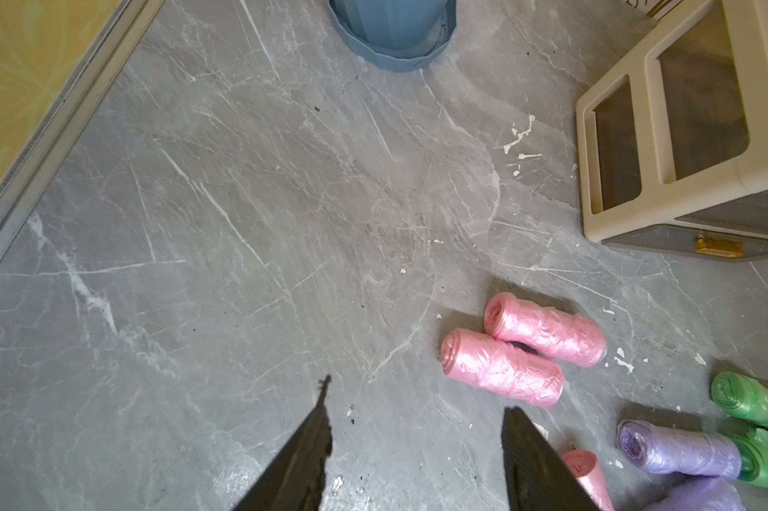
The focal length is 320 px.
Query: Would sliding the green roll seen at [746, 400] a little leftward in the image bring it nearer to the pink roll seen at [480, 361]?
Result: yes
Query: In the camera image, with column numbers increasing rightward, does the green roll seen at [746, 400] have a smaller or larger column number than the gripper?
Result: larger
